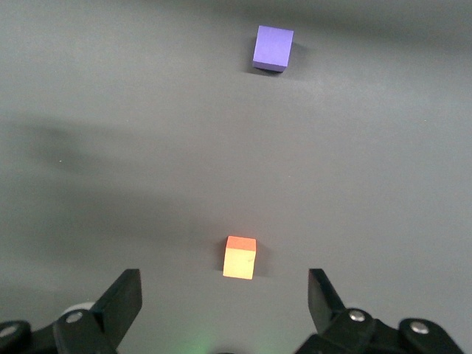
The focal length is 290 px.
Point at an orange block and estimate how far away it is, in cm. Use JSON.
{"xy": [240, 254], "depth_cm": 57.4}
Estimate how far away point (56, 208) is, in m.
0.636
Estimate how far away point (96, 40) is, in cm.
56.3
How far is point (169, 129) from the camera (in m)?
0.591
